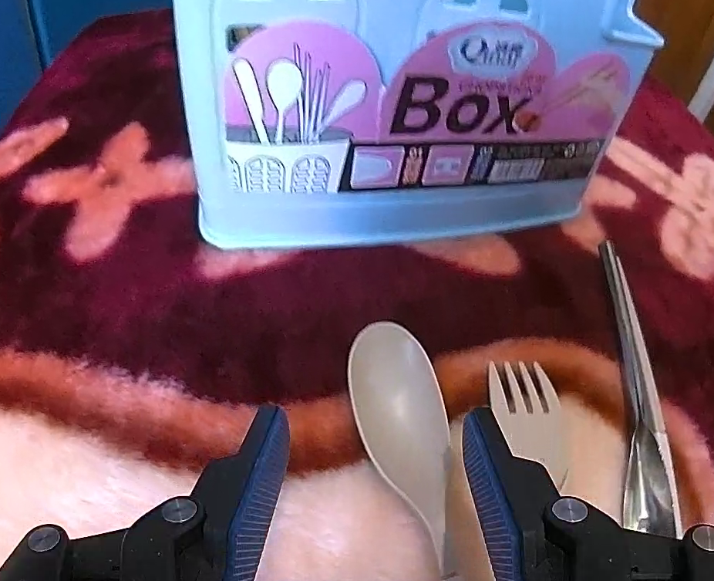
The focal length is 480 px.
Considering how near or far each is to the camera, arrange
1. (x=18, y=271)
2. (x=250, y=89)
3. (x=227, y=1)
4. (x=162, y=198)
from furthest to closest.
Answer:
(x=162, y=198) > (x=18, y=271) > (x=250, y=89) > (x=227, y=1)

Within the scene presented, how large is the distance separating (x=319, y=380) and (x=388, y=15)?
115 mm

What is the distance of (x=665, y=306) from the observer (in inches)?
7.40

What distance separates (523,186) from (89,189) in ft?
0.67

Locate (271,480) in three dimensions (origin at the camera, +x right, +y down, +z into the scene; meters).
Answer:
(-0.020, 0.043, 0.100)

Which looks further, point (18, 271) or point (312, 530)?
point (18, 271)

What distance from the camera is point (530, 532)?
71 mm

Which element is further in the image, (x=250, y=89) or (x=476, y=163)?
(x=476, y=163)

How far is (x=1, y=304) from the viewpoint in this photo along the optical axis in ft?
0.51

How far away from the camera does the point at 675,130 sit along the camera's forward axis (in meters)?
0.32

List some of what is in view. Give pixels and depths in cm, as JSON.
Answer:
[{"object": "beige spoon", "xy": [402, 415], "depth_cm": 13.8}, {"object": "beige fork", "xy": [524, 407], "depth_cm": 14.1}, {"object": "light blue utensil box", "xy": [405, 75], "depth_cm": 13.9}]

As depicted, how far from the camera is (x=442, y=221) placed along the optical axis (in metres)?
0.20

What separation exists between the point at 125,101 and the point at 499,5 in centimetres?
23.1

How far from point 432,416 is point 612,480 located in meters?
0.07

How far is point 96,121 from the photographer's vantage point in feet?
0.79

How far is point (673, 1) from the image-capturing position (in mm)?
1004

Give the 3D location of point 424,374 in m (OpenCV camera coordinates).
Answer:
(0.021, 0.026, 0.146)

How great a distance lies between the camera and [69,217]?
19.2cm
